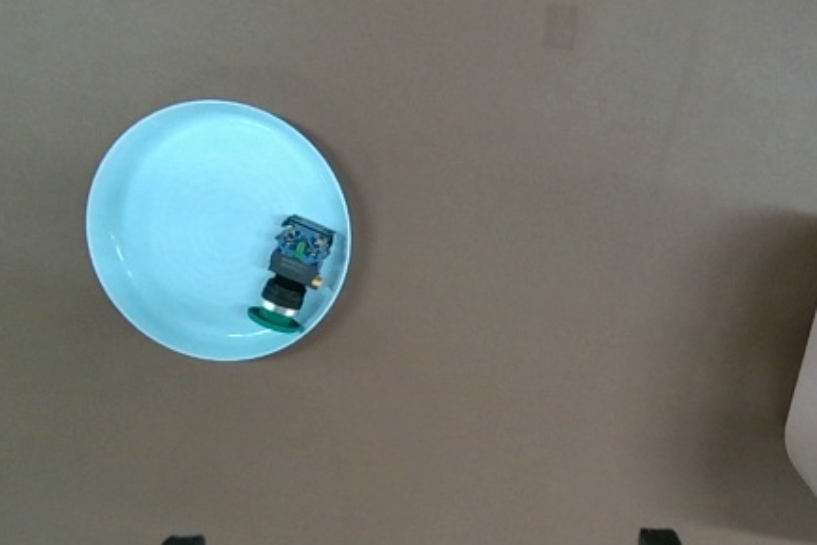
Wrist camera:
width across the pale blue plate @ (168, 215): 18.4cm
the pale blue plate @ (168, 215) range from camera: 51.7cm
